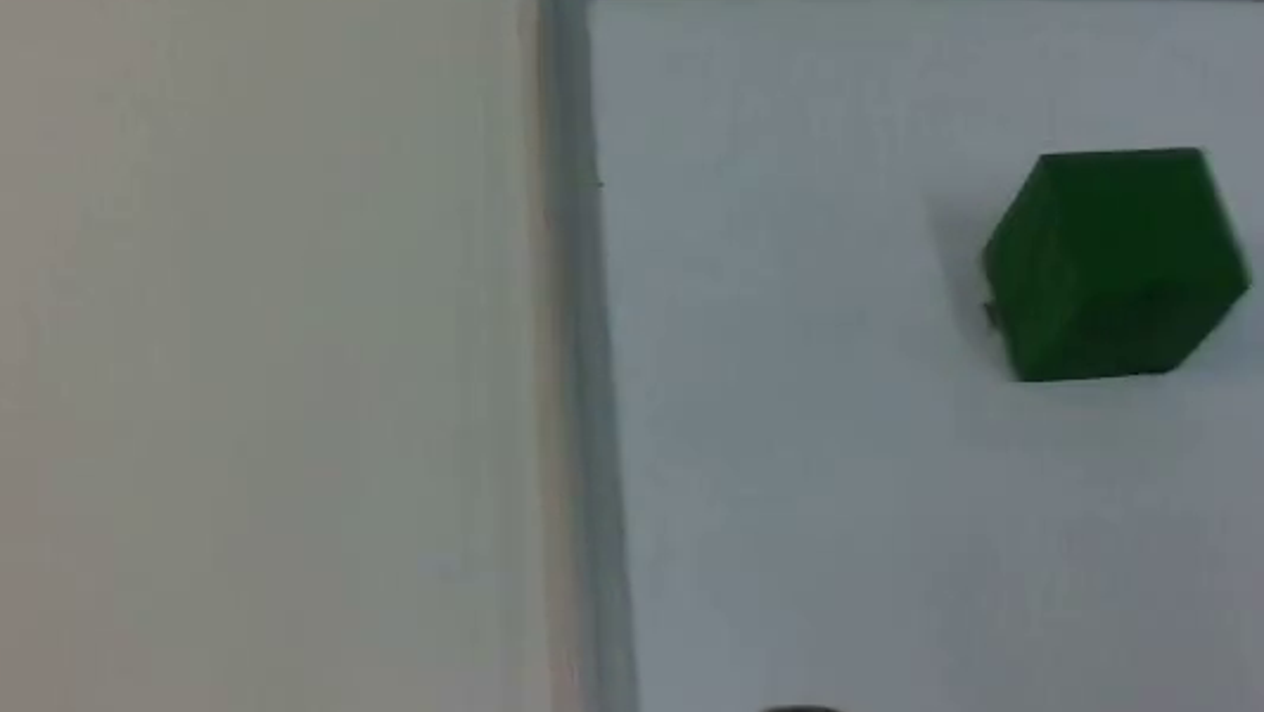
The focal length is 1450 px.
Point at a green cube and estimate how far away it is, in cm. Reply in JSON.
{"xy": [1113, 257], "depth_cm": 40.4}
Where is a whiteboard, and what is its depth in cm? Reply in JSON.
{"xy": [1030, 577], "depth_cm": 41.2}
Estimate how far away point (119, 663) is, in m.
0.376
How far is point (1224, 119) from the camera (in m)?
0.506
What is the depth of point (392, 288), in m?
0.442
